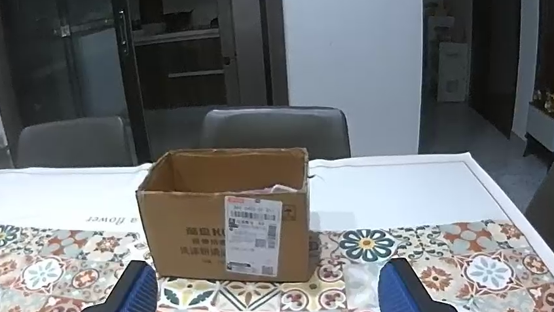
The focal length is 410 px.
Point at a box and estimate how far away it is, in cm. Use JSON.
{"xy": [182, 198], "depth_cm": 51.8}
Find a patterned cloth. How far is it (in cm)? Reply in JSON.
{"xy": [18, 281], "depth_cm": 57.2}
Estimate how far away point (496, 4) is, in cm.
275.0
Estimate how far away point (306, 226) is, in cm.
51.6
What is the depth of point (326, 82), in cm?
168.0
